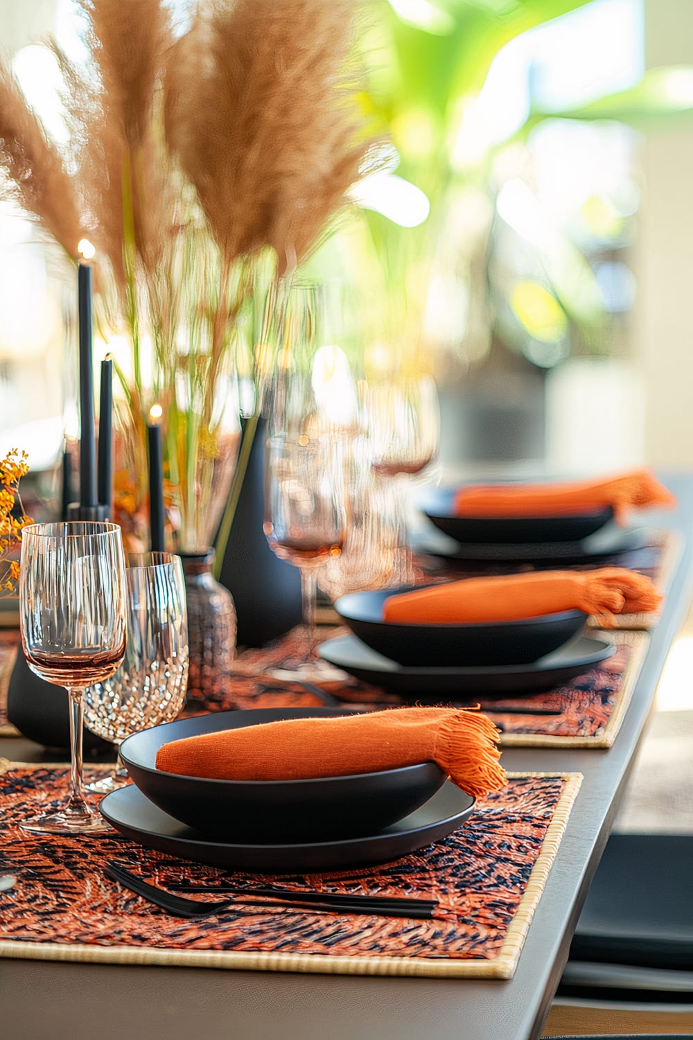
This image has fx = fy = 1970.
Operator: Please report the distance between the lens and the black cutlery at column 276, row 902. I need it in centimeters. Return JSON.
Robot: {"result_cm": 129.4}
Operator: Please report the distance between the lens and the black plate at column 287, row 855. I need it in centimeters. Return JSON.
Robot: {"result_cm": 130.8}
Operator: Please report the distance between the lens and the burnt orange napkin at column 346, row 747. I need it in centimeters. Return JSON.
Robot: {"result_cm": 134.5}
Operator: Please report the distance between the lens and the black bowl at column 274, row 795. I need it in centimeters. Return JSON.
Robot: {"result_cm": 130.5}
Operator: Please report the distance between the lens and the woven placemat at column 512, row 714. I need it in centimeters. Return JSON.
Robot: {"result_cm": 174.9}
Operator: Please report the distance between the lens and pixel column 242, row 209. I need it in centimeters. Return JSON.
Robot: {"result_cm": 177.1}
